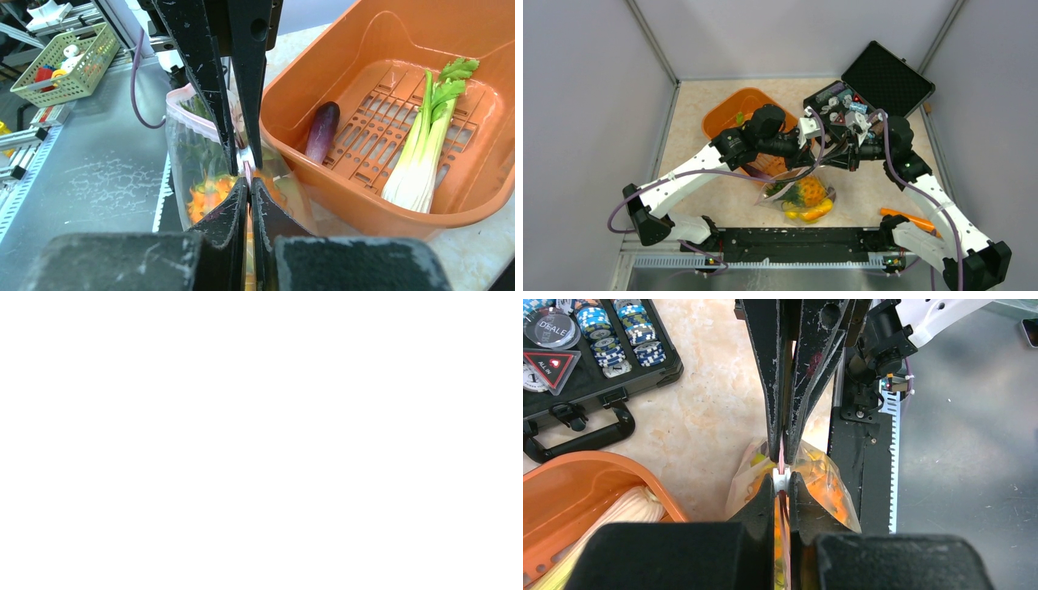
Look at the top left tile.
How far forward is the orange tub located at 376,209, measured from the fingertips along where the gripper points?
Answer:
3.2 cm
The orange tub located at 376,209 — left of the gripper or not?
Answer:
no
